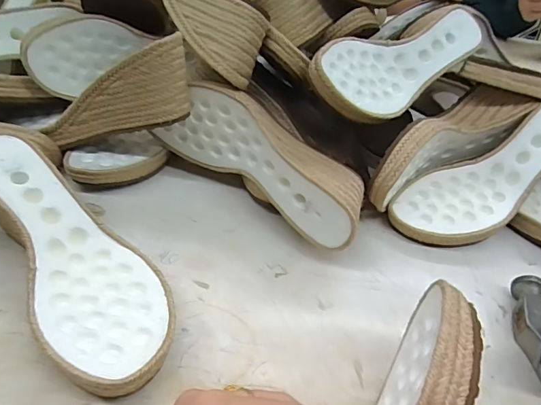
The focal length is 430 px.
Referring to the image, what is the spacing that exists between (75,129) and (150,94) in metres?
0.088

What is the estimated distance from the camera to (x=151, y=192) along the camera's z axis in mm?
424

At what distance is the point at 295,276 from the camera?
1.189 ft

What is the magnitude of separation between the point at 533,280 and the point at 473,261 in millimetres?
56

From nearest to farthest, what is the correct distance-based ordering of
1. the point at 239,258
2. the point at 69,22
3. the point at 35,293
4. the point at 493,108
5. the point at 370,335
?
the point at 35,293 < the point at 370,335 < the point at 239,258 < the point at 69,22 < the point at 493,108

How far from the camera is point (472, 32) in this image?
469 mm

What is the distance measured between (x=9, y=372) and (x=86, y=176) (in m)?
0.178

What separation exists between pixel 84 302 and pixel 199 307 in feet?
0.262

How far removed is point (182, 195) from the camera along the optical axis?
42.6cm

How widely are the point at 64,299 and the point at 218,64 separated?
0.736 ft

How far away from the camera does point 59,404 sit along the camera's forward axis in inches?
10.01

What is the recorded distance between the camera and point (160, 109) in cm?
37.4

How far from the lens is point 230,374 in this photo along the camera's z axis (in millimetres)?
285

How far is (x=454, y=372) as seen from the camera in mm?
209

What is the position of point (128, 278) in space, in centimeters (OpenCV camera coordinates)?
(-10.2, 5.4, 30.9)

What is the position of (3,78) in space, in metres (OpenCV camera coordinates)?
(-0.248, -0.115, 0.400)

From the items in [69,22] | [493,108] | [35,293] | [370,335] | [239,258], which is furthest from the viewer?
[493,108]

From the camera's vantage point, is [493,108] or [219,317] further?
[493,108]

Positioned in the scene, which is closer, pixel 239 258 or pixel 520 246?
pixel 239 258

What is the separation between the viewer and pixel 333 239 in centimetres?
35.3

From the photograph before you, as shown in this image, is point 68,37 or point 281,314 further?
point 68,37

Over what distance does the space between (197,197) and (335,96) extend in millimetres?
162

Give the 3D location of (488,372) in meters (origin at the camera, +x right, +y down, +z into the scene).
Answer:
(0.157, 0.123, 0.316)
